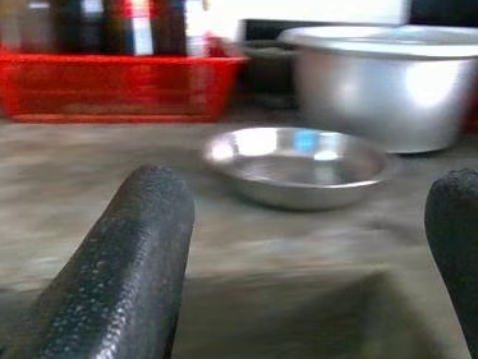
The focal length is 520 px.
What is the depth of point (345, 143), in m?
0.50
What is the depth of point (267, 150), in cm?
51.2
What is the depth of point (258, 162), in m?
0.49
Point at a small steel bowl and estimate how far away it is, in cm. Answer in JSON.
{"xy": [307, 169], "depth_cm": 49.3}
